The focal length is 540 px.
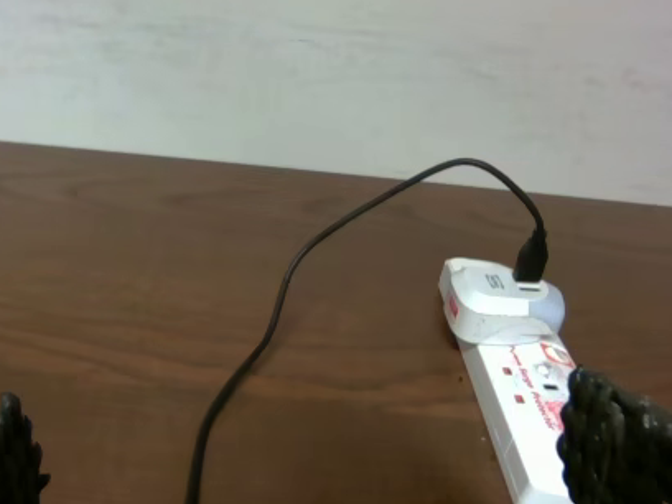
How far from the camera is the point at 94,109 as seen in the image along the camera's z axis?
0.575m

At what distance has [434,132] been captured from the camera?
60.3 cm

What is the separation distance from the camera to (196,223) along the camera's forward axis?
1.588 ft

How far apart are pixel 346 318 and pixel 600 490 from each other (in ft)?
1.013

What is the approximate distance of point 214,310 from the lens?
1.250 feet

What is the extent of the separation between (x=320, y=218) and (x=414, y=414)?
247mm

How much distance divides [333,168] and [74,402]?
402 millimetres

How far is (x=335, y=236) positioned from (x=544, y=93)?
0.929 feet

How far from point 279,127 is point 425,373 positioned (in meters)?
0.345

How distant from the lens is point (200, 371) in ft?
1.075

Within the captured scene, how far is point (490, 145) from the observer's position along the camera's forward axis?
0.613 meters

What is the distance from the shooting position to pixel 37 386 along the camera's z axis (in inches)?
11.73

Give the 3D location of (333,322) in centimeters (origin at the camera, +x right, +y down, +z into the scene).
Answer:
(-0.3, 5.1, 38.9)

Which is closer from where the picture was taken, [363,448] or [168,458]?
[168,458]

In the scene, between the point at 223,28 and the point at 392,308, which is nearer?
the point at 392,308

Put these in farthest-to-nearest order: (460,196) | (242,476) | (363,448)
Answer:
1. (460,196)
2. (363,448)
3. (242,476)

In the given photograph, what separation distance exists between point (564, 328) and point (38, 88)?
1.881ft

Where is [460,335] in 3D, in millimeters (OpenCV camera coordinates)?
(79, 54, 355)

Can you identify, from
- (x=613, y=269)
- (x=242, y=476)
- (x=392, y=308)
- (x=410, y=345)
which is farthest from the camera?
(x=613, y=269)

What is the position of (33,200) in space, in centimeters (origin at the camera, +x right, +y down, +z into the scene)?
(-29.0, -5.0, 48.5)

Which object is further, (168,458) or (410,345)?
(410,345)

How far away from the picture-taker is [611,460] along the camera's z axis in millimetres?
84

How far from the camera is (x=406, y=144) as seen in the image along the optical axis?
60.8 centimetres
